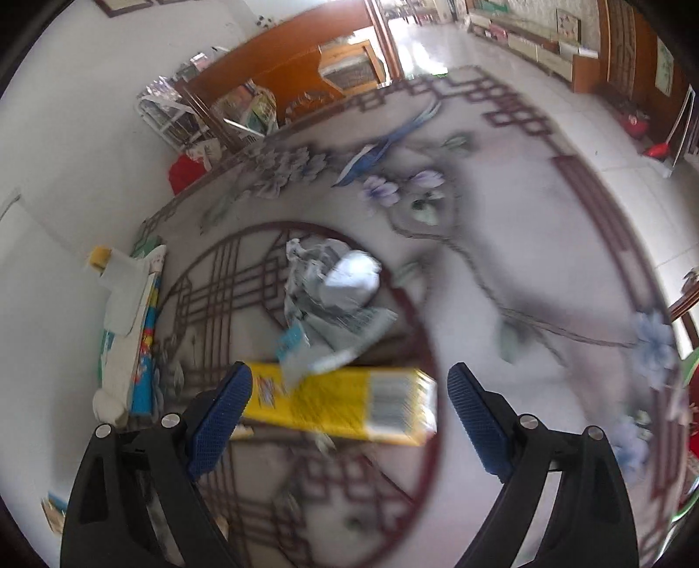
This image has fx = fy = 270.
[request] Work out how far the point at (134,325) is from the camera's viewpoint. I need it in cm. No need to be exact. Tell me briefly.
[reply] Measured from the camera, the point at (134,325) is 33 cm away.
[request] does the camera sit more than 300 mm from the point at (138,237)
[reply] yes
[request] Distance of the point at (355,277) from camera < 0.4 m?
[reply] yes
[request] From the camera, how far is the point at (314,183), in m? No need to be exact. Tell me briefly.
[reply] Seen from the camera, the point at (314,183) lies at a depth of 0.31 m.
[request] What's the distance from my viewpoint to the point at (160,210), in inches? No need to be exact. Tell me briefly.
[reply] Relative to the camera, the point at (160,210) sits at a depth of 21 in.
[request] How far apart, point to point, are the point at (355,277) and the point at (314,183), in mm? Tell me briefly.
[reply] Taking depth into account, the point at (355,277) and the point at (314,183) are 198 mm apart.
